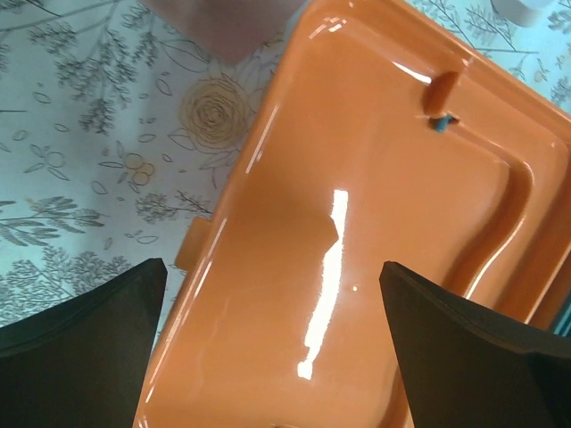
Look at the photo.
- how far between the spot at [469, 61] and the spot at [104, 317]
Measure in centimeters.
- Close to 15.7cm.
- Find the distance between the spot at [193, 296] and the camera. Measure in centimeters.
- The camera is 15.2cm from the spot at [193, 296].
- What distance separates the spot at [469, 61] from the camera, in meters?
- Roughly 0.152m from the viewpoint.
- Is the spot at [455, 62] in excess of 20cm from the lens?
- no
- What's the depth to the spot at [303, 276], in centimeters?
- It's 16.9cm away.
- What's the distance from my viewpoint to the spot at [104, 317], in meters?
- Around 0.094m.
